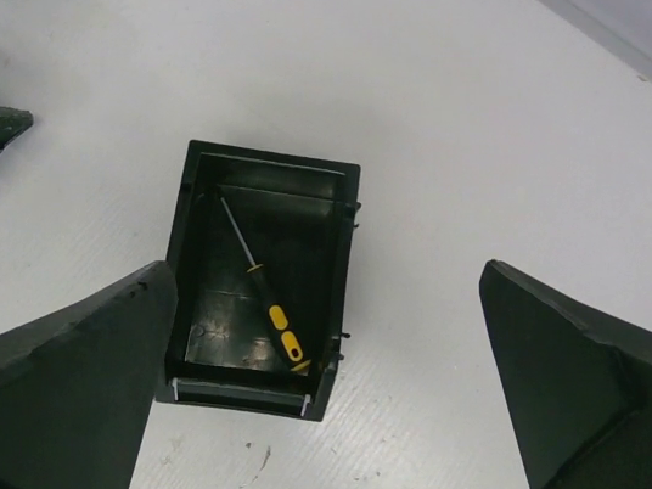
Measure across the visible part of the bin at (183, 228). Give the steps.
Actual span ≈ 18.3 cm
Opposite edges: (243, 411), (275, 152)
Apparent span = sqrt((275 - 243)^2 + (411 - 152)^2) = 261 px
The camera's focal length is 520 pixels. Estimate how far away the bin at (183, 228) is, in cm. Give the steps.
Depth = focal length * actual span / apparent span = 520 * 18.3 / 261 = 36.5 cm
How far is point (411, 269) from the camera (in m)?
0.431
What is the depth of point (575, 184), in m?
0.461
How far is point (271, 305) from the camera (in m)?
0.397
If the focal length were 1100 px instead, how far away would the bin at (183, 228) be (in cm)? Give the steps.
Depth = focal length * actual span / apparent span = 1100 * 18.3 / 261 = 77.1 cm
